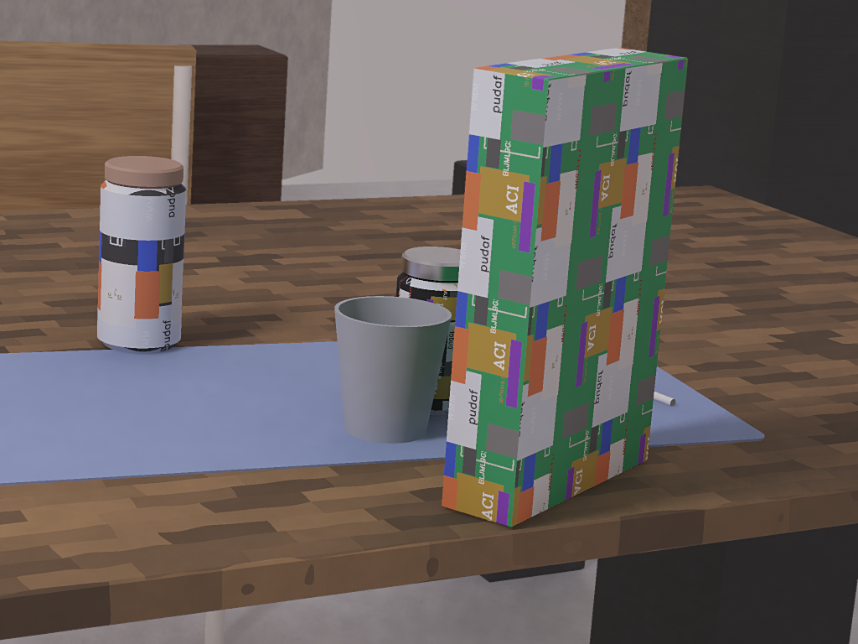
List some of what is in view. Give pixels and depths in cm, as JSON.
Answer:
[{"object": "box", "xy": [560, 277], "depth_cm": 127.6}, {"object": "cup", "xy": [389, 365], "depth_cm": 141.3}]

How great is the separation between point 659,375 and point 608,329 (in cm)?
32.0

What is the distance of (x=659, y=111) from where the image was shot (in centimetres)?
134.3

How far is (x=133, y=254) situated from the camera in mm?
1586

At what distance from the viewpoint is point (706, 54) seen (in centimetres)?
259.9

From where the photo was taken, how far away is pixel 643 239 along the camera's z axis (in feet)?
4.470

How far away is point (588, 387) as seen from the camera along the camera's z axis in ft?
4.393

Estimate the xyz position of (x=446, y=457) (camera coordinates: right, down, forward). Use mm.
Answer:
(11, 89, 1309)

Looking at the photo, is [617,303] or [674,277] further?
[674,277]

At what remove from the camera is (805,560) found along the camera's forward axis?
2.700 meters

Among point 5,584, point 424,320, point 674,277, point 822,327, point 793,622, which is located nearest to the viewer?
point 5,584

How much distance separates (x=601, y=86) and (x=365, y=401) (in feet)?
0.996

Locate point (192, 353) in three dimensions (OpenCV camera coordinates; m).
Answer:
(-0.193, 0.026, 1.624)

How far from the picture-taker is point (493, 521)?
1.296m

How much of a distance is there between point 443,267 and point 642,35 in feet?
10.184

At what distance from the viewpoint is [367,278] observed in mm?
1914

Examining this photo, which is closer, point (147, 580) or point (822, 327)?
point (147, 580)

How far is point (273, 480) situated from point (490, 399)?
17.1 centimetres
